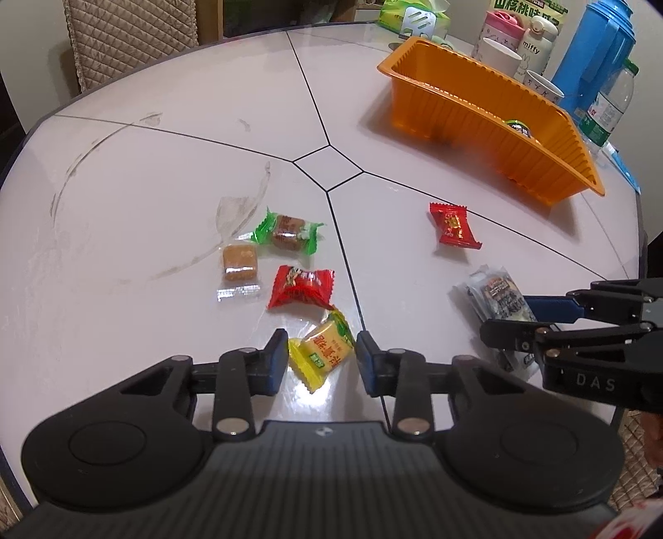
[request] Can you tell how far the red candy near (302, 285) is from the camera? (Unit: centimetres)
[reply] 17.9 cm
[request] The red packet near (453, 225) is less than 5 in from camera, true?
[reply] No
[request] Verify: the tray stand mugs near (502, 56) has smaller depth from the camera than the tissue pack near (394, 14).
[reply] Yes
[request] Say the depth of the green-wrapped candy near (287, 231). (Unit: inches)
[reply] 7.9 in
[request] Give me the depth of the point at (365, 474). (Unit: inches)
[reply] 1.8 in
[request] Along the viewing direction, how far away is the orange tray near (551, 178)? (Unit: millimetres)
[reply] 255 mm
